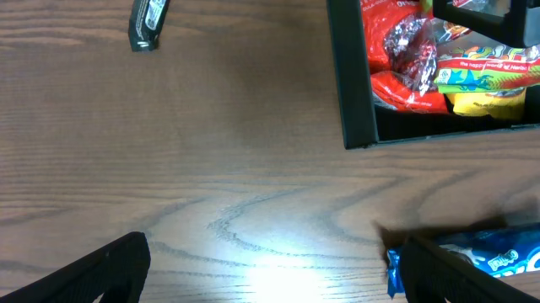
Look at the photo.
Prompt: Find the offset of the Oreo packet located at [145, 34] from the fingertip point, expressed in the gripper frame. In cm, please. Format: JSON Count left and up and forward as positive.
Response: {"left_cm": 13.1, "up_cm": 5.8, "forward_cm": 23.5}

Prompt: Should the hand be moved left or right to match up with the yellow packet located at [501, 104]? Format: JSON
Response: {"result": "right"}

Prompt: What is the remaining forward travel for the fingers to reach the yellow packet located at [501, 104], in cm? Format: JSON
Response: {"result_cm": 18.1}

